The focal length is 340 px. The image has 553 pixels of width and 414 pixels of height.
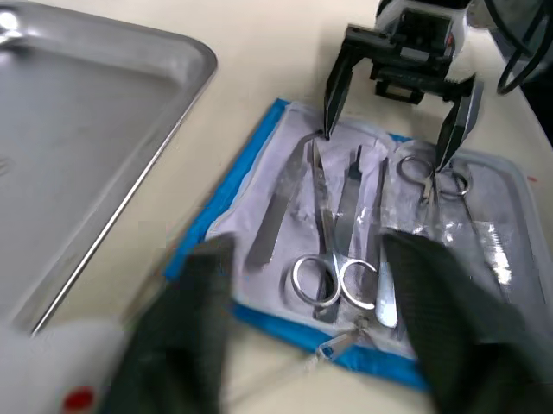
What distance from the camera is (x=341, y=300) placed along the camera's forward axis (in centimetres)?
15.9

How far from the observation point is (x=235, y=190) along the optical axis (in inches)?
7.80

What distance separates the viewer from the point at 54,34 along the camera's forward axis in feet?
0.939

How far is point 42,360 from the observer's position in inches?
3.87

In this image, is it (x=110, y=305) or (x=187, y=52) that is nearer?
(x=110, y=305)

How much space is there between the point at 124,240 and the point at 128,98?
0.128m

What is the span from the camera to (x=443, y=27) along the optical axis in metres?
0.225

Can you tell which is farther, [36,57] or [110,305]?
[36,57]

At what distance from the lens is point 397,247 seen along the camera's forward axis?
0.290ft

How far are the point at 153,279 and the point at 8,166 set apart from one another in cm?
12.5

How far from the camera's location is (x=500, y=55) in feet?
1.122

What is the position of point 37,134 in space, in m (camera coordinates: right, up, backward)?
(-0.157, 0.047, -0.220)

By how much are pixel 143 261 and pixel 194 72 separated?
0.520ft

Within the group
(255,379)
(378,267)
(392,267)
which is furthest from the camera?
(378,267)

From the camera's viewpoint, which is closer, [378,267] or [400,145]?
[378,267]

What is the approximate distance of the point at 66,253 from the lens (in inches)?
6.49

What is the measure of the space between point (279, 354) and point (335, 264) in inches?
2.03

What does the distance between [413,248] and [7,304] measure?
0.169 metres

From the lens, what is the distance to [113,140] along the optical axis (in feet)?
0.725

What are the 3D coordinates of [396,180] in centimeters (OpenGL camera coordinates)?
(7.5, 1.6, -21.5)

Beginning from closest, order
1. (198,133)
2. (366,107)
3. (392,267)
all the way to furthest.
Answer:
1. (392,267)
2. (198,133)
3. (366,107)

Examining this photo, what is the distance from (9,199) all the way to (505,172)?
0.309m

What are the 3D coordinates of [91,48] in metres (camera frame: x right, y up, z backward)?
(-0.158, 0.134, -0.285)
